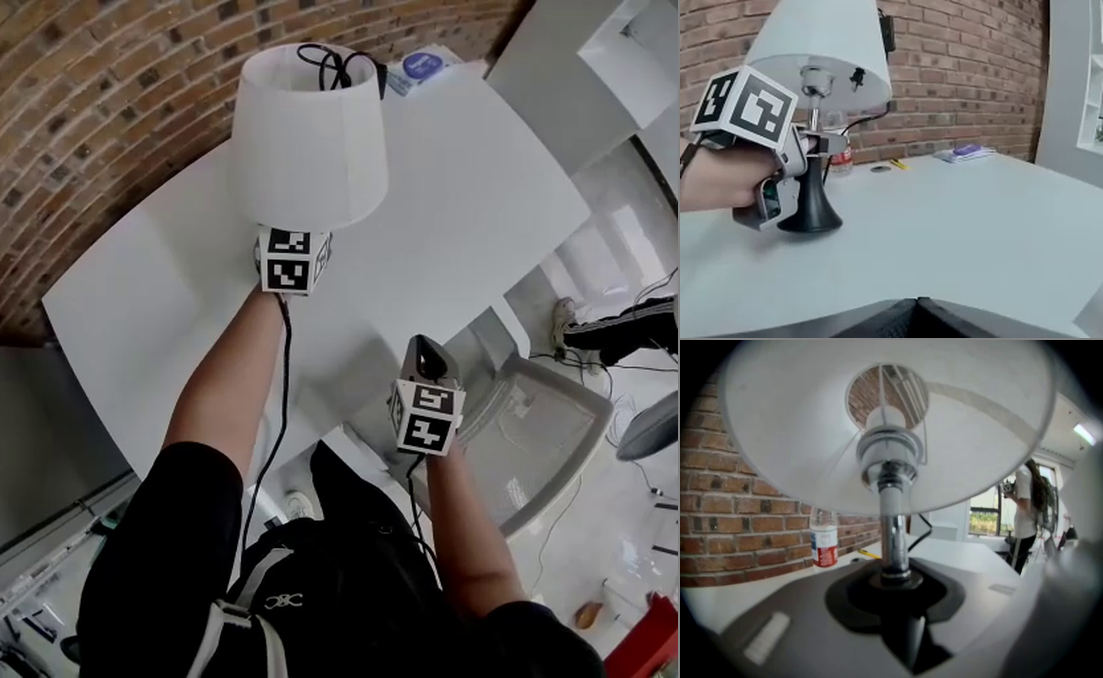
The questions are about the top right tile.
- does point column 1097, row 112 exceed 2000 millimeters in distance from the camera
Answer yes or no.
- No.
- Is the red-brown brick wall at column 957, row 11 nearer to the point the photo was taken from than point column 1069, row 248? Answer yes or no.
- No.
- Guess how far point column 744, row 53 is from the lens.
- Somewhere near 537 millimeters.
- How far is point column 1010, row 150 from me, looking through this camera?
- Approximately 1088 millimeters.
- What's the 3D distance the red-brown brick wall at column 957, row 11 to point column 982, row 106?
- Estimated: 436 millimeters.
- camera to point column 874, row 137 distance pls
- About 767 millimeters.
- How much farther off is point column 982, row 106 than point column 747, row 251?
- Point column 982, row 106 is farther by 650 millimeters.
